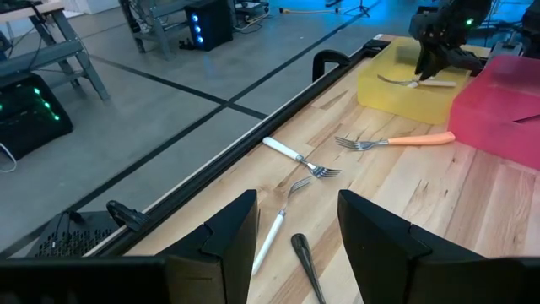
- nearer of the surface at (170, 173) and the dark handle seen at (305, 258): the dark handle seen at (305, 258)
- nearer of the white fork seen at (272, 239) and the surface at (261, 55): the white fork seen at (272, 239)
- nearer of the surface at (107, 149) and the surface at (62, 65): the surface at (107, 149)
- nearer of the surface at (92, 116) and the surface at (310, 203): the surface at (310, 203)
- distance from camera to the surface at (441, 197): 0.4 metres
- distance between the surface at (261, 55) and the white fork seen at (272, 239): 2.8 metres
